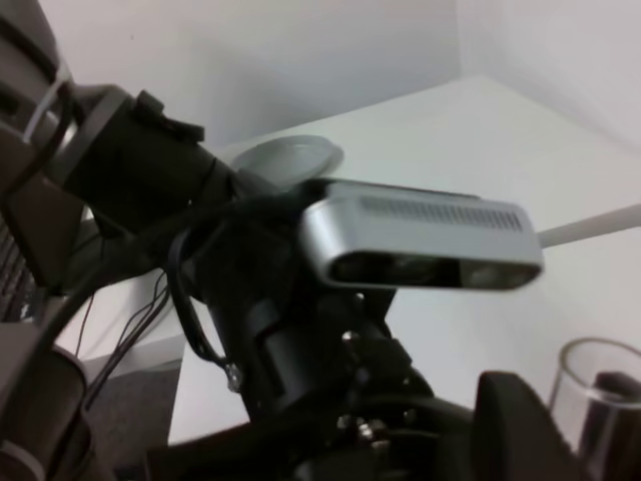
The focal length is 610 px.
[INFO] 3D dist pixel (425, 53) to pixel (634, 340): 1025 mm
[INFO] pixel (415, 167) depth from viewpoint: 959 mm
[INFO] dist pixel (63, 29) to pixel (542, 208): 1073 mm
[INFO] pixel (284, 104) depth estimate: 1433 mm
[INFO] pixel (425, 53) depth: 1398 mm
